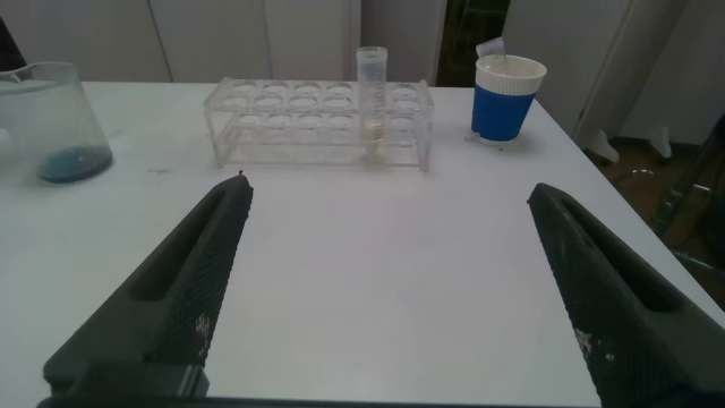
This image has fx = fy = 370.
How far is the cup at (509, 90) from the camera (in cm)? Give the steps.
Actual span ≈ 10.3 cm
Endpoints: (504, 142), (513, 55)
Span in the image = sqrt((513 - 504)^2 + (142 - 55)^2) = 87 px
Distance from the camera = focal length * actual span / span in the image = 370 * 10.3 / 87 = 43.8 cm
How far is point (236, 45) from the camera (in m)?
1.308
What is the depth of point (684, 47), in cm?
154.5
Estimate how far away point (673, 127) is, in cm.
175.7
